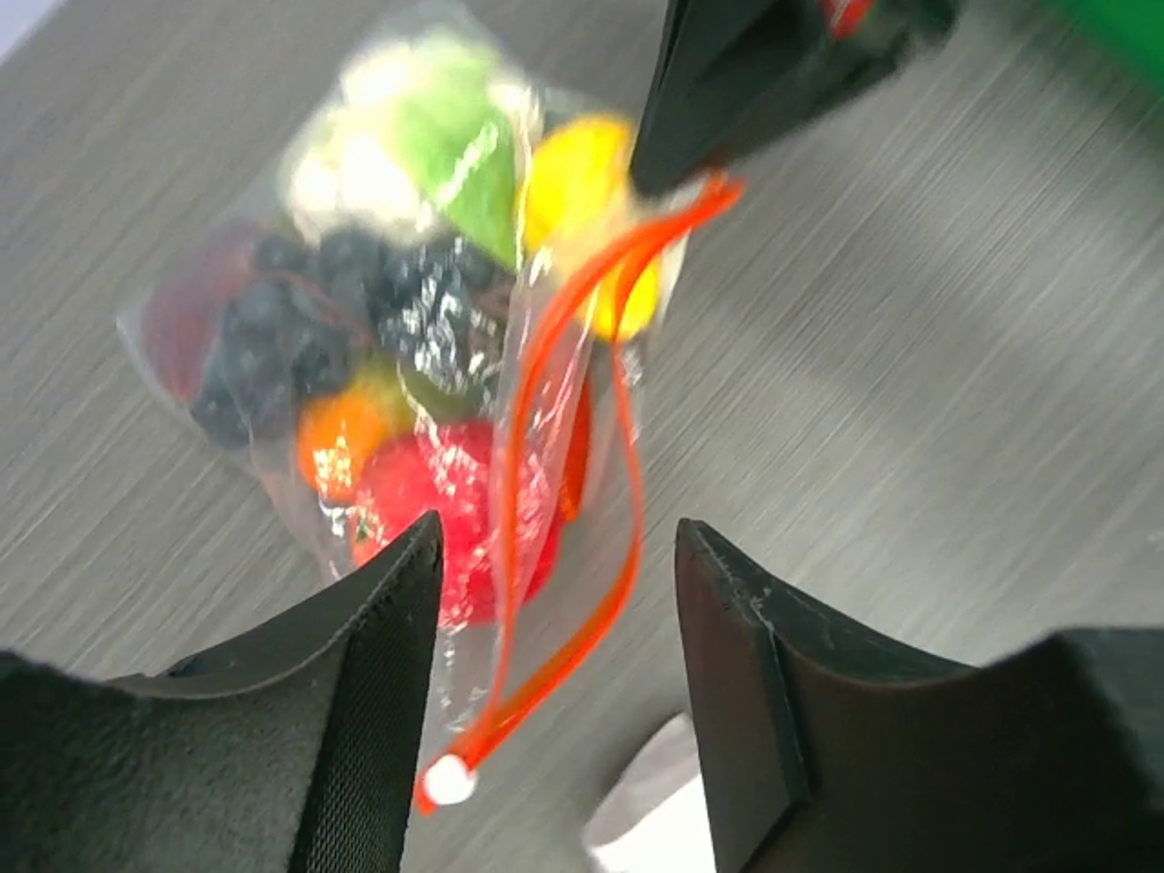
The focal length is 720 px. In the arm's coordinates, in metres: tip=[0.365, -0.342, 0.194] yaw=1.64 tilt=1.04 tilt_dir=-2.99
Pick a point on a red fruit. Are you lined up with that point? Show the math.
Red fruit: at (426, 471)
Going straight down, the gripper lands at: (622, 542)
Offset right in the image ≈ -0.068 m
Offset up in the image ≈ 0.025 m
Image right, in the arm's axes = (cos(yaw), sin(yaw)) = (cos(1.64), sin(1.64)) = (-0.069, 0.998)
Image up, in the arm's axes = (-sin(yaw), cos(yaw)) = (-0.998, -0.069)
Move = offset right · image right + offset up · image up = -0.068 · (-0.069, 0.998) + 0.025 · (-0.998, -0.069) = (-0.020, -0.070) m
Target = tip + move = (0.365, -0.342) + (-0.020, -0.070) = (0.345, -0.412) m
Distance to move = √((-0.020)² + (-0.070)²) = 0.073 m
Lined up (within 0.02 m)? 0.073 ≥ 0.02, so no
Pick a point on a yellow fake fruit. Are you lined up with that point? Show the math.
Yellow fake fruit: at (579, 177)
Going straight down, the gripper lands at: (622, 542)
Offset right in the image ≈ -0.008 m
Offset up in the image ≈ 0.125 m
Image right, in the arm's axes = (cos(yaw), sin(yaw)) = (cos(1.64), sin(1.64)) = (-0.069, 0.998)
Image up, in the arm's axes = (-sin(yaw), cos(yaw)) = (-0.998, -0.069)
Move = offset right · image right + offset up · image up = -0.008 · (-0.069, 0.998) + 0.125 · (-0.998, -0.069) = (-0.124, -0.017) m
Target = tip + move = (0.365, -0.342) + (-0.124, -0.017) = (0.241, -0.359) m
Distance to move = √((-0.124)² + (-0.017)²) = 0.125 m
Lined up (within 0.02 m)? 0.125 ≥ 0.02, so no
